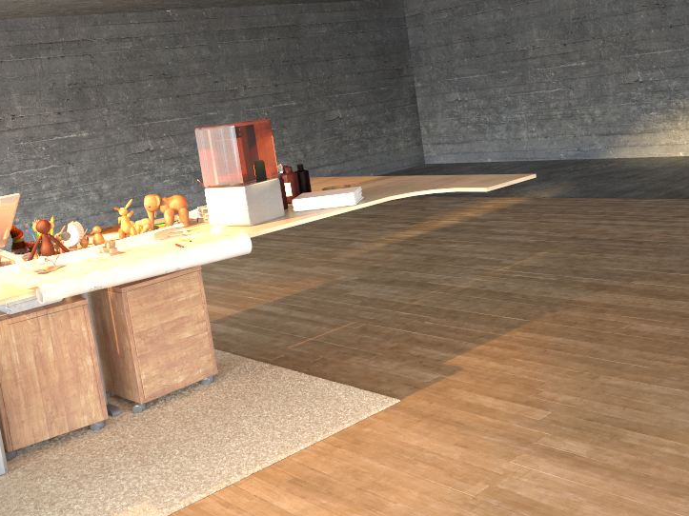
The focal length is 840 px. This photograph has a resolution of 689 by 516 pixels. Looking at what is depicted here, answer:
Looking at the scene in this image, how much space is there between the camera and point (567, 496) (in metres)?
2.55

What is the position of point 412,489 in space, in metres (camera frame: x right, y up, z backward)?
(0.22, -0.73, -2.74)

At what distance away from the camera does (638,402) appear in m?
3.11

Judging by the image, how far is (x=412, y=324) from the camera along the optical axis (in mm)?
4503

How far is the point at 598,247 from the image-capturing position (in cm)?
558

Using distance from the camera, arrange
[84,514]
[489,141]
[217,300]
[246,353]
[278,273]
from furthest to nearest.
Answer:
[489,141], [278,273], [217,300], [246,353], [84,514]

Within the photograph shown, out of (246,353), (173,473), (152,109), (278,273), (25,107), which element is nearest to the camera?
(173,473)

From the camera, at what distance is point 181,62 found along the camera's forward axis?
10.4 meters

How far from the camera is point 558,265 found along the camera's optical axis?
5.26m

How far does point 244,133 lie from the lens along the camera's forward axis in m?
4.14

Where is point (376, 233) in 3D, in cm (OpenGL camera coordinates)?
(28, 21, -728)

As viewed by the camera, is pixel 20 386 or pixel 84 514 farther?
pixel 20 386

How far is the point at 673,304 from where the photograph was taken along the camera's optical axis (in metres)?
4.16

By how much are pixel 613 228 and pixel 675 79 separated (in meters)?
4.50

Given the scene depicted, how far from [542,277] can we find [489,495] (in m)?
2.59

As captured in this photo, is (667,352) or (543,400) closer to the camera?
(543,400)

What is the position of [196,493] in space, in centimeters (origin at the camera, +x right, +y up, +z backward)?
(-49, -79, -294)

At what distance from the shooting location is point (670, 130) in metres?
9.86

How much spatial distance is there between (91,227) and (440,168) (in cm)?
508

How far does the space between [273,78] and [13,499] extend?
8741 millimetres

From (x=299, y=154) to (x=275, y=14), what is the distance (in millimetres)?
1932

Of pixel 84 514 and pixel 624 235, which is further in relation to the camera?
pixel 624 235

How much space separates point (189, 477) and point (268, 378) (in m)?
0.95
